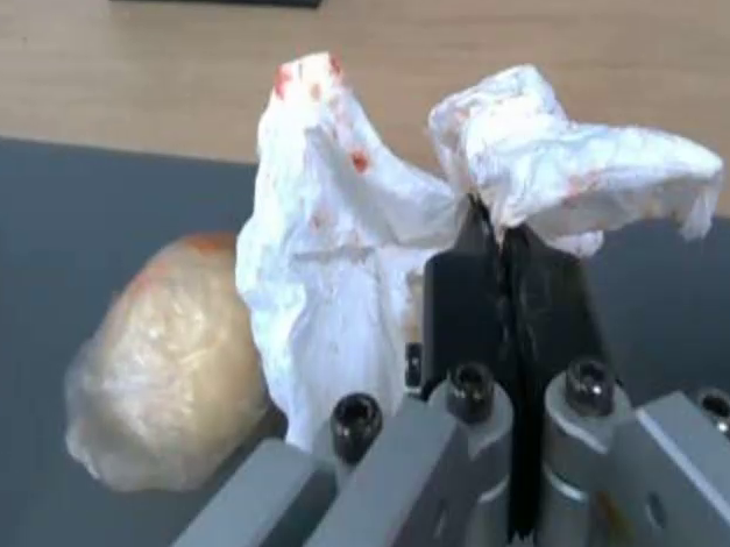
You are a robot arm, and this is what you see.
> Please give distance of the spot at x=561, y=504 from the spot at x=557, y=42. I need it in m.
~0.363 meters
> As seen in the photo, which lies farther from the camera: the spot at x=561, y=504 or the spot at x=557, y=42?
the spot at x=557, y=42
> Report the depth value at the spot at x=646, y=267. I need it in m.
~0.288 meters
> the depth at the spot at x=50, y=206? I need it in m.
~0.385 meters
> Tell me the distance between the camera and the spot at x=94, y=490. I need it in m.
~0.281 meters
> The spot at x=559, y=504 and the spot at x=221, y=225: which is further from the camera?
the spot at x=221, y=225
